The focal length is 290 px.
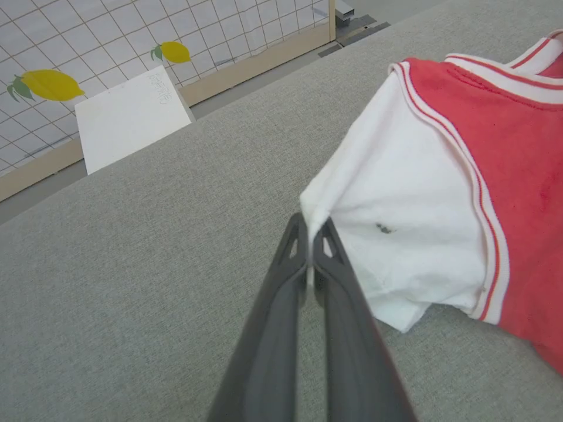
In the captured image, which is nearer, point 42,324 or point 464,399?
point 464,399

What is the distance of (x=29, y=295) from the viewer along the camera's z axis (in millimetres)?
219

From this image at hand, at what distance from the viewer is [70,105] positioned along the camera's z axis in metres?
0.641

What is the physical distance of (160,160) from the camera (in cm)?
25.9

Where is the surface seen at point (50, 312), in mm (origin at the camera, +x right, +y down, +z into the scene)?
(-163, 72, 209)

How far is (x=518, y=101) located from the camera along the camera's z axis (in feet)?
0.585

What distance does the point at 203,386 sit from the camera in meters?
0.167

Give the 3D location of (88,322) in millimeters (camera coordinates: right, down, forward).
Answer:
(-129, 75, 198)

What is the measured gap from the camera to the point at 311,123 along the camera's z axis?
9.47 inches

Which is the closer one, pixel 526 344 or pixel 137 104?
pixel 526 344

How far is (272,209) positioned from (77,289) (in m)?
0.151

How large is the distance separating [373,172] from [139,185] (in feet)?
0.651

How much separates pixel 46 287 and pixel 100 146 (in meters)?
0.448

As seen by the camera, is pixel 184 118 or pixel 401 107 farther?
pixel 184 118

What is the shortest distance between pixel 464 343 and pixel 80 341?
0.236 meters

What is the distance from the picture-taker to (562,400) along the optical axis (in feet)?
0.438

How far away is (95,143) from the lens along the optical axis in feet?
1.925

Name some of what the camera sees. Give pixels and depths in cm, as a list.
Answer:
- white board (130,117): 60.0 cm
